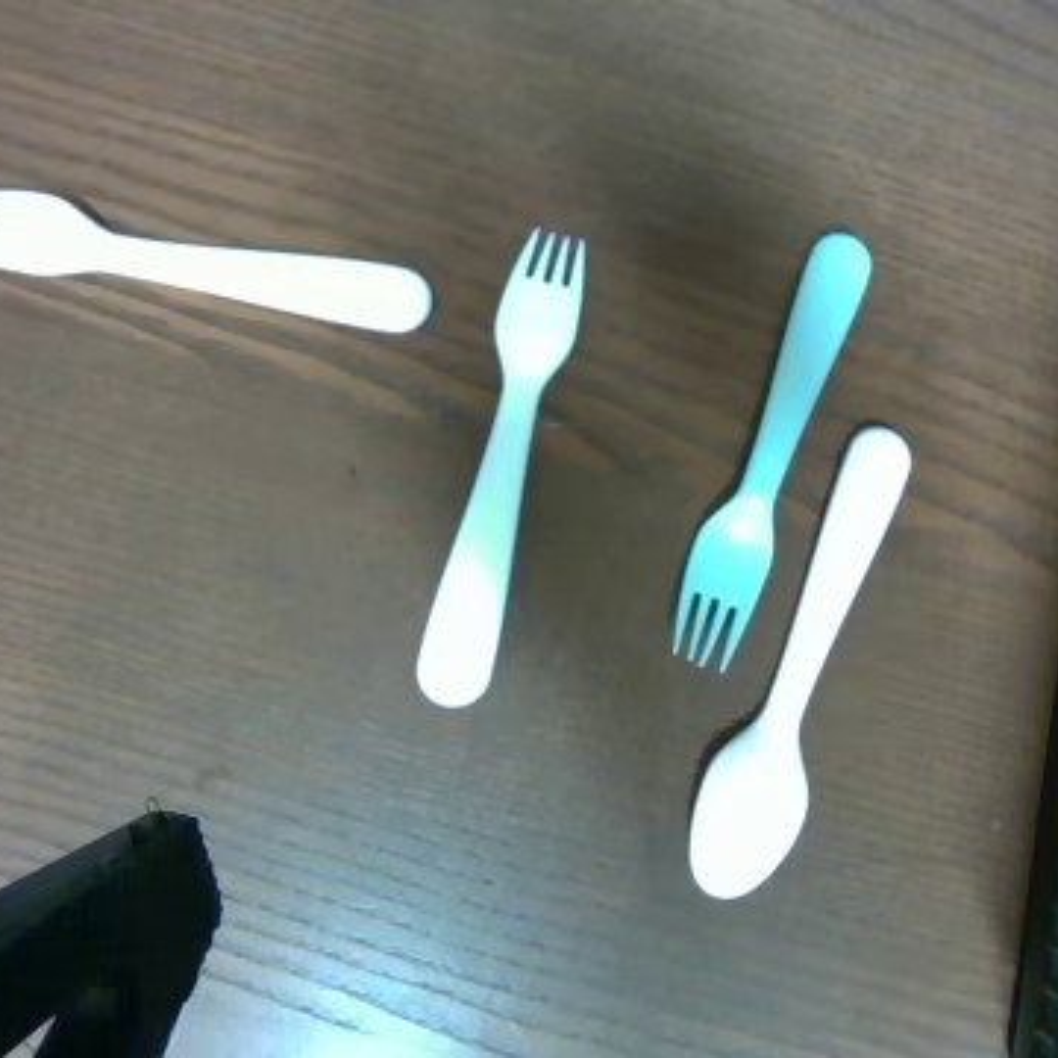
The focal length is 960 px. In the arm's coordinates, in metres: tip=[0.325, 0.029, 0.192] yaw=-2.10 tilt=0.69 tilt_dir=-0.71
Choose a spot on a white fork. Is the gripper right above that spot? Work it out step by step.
White fork: pixel (27, 233)
Going straight down, the gripper lands at: (542, 784)
Offset right in the image ≈ -0.167 m
Offset up in the image ≈ 0.167 m
Image right, in the arm's axes = (cos(yaw), sin(yaw)) = (cos(-2.10), sin(-2.10)) = (-0.505, -0.863)
Image up, in the arm's axes = (-sin(yaw), cos(yaw)) = (0.863, -0.505)
Move = offset right × image right + offset up × image up = -0.167 × (-0.505, -0.863) + 0.167 × (0.863, -0.505) = (0.228, 0.060) m
New position = tip + move = (0.325, 0.029) + (0.228, 0.060) = (0.553, 0.089) m
Distance to move = √(0.228² + 0.060²) = 0.236 m
Lined up (within 0.02 m)? 0.236 ≥ 0.02, so no
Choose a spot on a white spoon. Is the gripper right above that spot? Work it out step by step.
White spoon: pixel (750, 794)
Going straight down, the gripper lands at: (542, 784)
Offset right in the image ≈ 0.063 m
Offset up in the image ≈ -0.003 m
Image right, in the arm's axes = (cos(yaw), sin(yaw)) = (cos(-2.10), sin(-2.10)) = (-0.505, -0.863)
Image up, in the arm's axes = (-sin(yaw), cos(yaw)) = (0.863, -0.505)
Move = offset right × image right + offset up × image up = 0.063 × (-0.505, -0.863) + (-0.003) × (0.863, -0.505) = (-0.034, -0.053) m
New position = tip + move = (0.325, 0.029) + (-0.034, -0.053) = (0.291, -0.024) m
Distance to move = √((-0.034)² + (-0.053)²) = 0.063 m
Lined up (within 0.02 m)? 0.063 ≥ 0.02, so no
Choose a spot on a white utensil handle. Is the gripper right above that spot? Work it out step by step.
White utensil handle: pixel (877, 468)
Going straight down, the gripper lands at: (542, 784)
Offset right in the image ≈ 0.109 m
Offset up in the image ≈ 0.102 m
Image right, in the arm's axes = (cos(yaw), sin(yaw)) = (cos(-2.10), sin(-2.10)) = (-0.505, -0.863)
Image up, in the arm's axes = (-sin(yaw), cos(yaw)) = (0.863, -0.505)
Move = offset right × image right + offset up × image up = 0.109 × (-0.505, -0.863) + 0.102 × (0.863, -0.505) = (0.033, -0.146) m
New position = tip + move = (0.325, 0.029) + (0.033, -0.146) = (0.358, -0.117) m
Distance to move = √(0.033² + (-0.146)²) = 0.150 m
Lined up (within 0.02 m)? 0.150 ≥ 0.02, so no
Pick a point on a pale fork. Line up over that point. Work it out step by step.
Pale fork: pixel (536, 321)
Going straight down, the gripper lands at: (542, 784)
Offset right in the image ≈ -0.006 m
Offset up in the image ≈ 0.146 m
Image right, in the arm's axes = (cos(yaw), sin(yaw)) = (cos(-2.10), sin(-2.10)) = (-0.505, -0.863)
Image up, in the arm's axes = (-sin(yaw), cos(yaw)) = (0.863, -0.505)
Move = offset right × image right + offset up × image up = -0.006 × (-0.505, -0.863) + 0.146 × (0.863, -0.505) = (0.129, -0.069) m
New position = tip + move = (0.325, 0.029) + (0.129, -0.069) = (0.454, -0.040) m
Distance to move = √(0.129² + (-0.069)²) = 0.146 m
Already lined up (within 0.02 m)? 0.146 ≥ 0.02, so no
